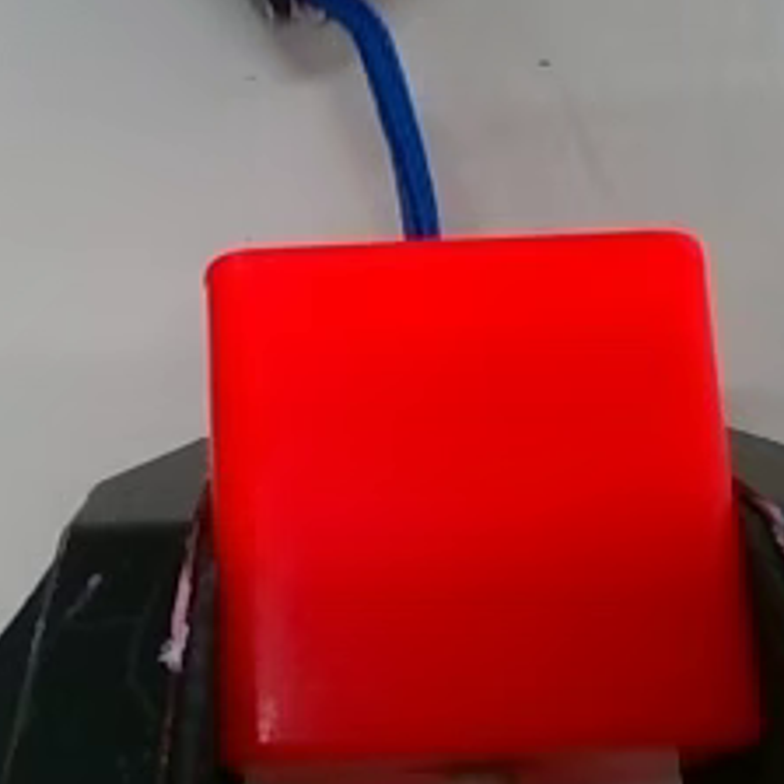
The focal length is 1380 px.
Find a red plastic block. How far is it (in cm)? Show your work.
Position in the image: (470, 460)
Edges: (468, 243), (491, 760)
Apparent span = √((491 - 468)² + (760 - 243)²) = 518 px
Physical span ≈ 2.9 cm
Depth = focal length × physical span / apparent span = 1380 × 2.9 / 518 = 7.7 cm
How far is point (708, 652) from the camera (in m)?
0.072
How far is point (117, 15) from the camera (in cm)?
12.2
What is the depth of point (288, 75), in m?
0.118
